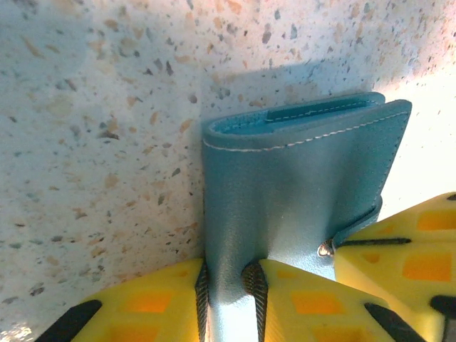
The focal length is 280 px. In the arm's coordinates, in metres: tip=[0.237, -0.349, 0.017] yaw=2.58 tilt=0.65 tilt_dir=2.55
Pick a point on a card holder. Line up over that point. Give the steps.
Card holder: pixel (299, 185)
Spot straight below the gripper: (231, 272)
Offset right in the image: about 0.016 m
Offset up in the image: about 0.033 m
Image right, in the arm's axes = (cos(yaw), sin(yaw)) = (cos(2.58), sin(2.58)) = (-0.846, 0.533)
Image up, in the arm's axes = (-sin(yaw), cos(yaw)) = (-0.533, -0.846)
Move = offset right * image right + offset up * image up = 0.016 * (-0.846, 0.533) + 0.033 * (-0.533, -0.846) = (-0.031, -0.019) m
Target = tip + move = (0.237, -0.349) + (-0.031, -0.019) = (0.206, -0.368) m
Distance to move = sqrt((-0.031)^2 + (-0.019)^2) = 0.036 m
Lined up to begin with (within 0.02 m)? 0.036 >= 0.02, so no
